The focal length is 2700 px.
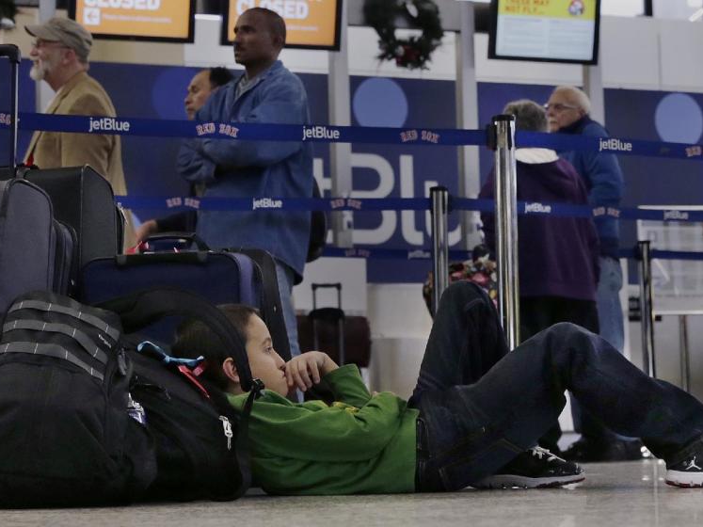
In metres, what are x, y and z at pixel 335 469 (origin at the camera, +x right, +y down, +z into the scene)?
(-0.03, 0.45, 5.91)

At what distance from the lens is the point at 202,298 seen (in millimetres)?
5714

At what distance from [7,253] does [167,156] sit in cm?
1093

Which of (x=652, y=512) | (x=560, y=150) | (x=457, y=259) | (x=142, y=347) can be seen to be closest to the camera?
(x=652, y=512)

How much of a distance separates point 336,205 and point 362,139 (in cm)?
30

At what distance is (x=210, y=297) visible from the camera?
6796mm

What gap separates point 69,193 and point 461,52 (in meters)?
10.1

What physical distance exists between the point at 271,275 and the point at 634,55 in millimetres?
11818

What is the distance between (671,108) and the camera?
1919cm

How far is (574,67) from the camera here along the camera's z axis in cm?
1949

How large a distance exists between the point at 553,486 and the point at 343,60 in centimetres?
1068

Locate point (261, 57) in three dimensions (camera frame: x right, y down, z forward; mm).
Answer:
(-364, -828, 10882)

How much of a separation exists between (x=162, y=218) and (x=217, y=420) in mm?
8053

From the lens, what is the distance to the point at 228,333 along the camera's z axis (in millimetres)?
5707

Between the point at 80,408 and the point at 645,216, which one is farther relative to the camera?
the point at 645,216

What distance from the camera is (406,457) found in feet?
19.6

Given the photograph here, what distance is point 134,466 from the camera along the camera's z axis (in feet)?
17.4

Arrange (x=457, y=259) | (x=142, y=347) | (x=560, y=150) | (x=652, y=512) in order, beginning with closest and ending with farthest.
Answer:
(x=652, y=512)
(x=142, y=347)
(x=560, y=150)
(x=457, y=259)

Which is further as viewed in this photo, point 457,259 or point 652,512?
point 457,259

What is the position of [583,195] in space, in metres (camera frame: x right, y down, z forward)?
(1.03, -0.30, 12.00)

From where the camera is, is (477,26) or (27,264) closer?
(27,264)

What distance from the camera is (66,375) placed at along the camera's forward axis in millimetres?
5218

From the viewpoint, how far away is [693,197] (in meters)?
18.9
